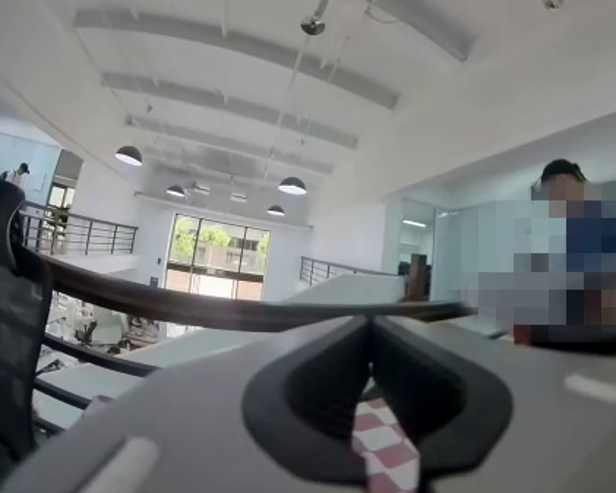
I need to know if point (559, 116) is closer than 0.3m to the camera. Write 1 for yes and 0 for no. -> 0
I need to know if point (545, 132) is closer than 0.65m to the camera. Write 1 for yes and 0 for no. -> 0
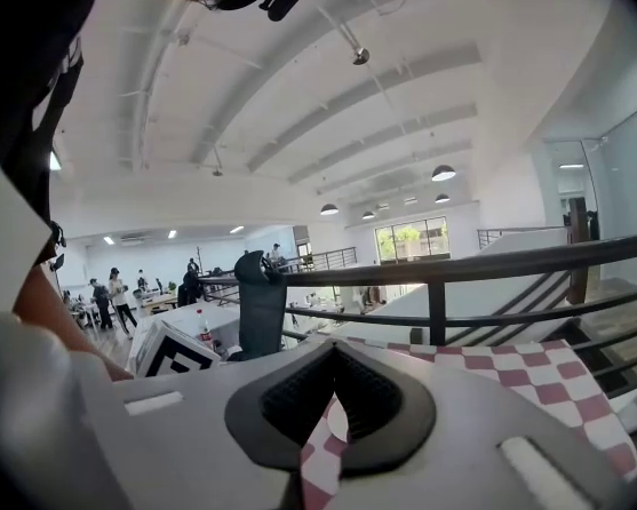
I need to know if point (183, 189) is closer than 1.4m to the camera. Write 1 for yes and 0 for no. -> 0
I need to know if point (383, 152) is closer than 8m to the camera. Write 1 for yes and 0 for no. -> 1
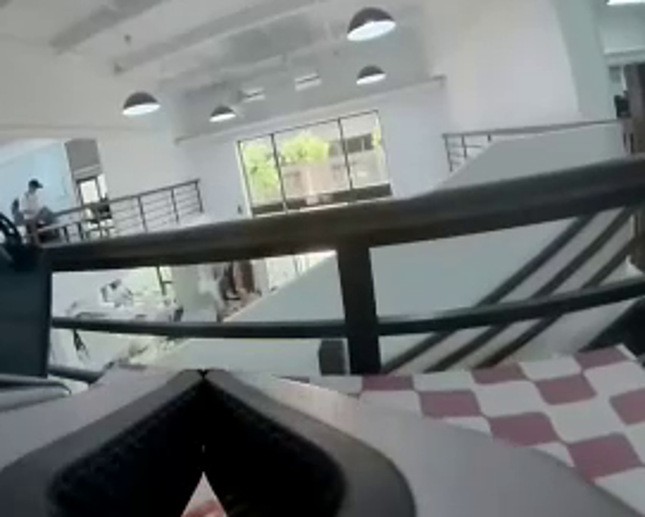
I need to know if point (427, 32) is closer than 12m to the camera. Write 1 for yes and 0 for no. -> 1
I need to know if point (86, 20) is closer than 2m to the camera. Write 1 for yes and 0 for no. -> 0
